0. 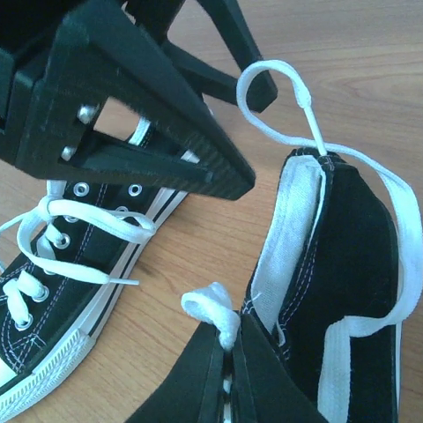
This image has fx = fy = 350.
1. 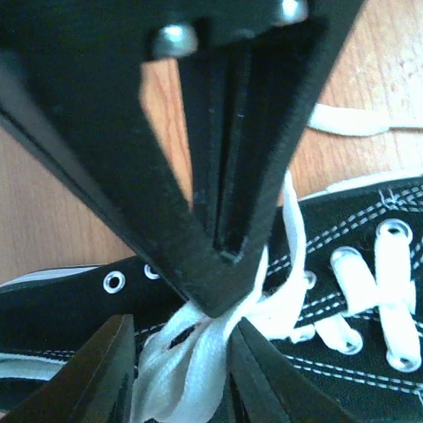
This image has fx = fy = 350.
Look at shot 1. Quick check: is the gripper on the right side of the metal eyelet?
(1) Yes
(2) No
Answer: (1)
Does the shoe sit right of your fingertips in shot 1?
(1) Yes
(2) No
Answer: (2)
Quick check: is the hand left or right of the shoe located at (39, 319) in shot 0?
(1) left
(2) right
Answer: (2)
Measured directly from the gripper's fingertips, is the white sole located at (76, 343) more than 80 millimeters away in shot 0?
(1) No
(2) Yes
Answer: (2)
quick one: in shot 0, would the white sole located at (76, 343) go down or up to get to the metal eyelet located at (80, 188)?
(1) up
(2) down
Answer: (1)
